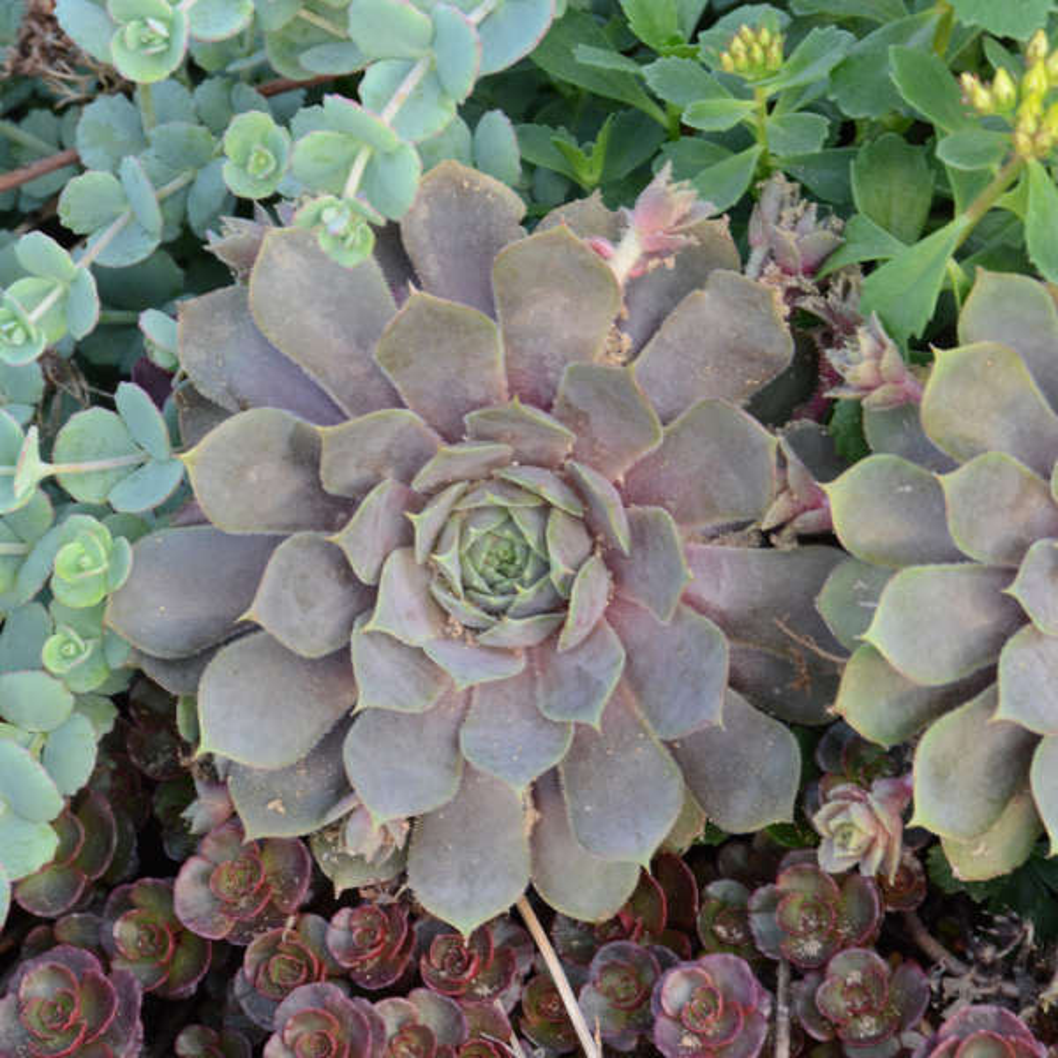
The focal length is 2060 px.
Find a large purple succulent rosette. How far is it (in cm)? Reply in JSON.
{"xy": [489, 549], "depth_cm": 35.5}
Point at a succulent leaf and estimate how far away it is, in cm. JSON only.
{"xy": [965, 766], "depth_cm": 33.7}
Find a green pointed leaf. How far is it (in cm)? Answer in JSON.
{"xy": [471, 854], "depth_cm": 35.9}
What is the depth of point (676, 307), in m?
0.358
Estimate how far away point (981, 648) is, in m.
0.334
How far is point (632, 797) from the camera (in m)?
0.348
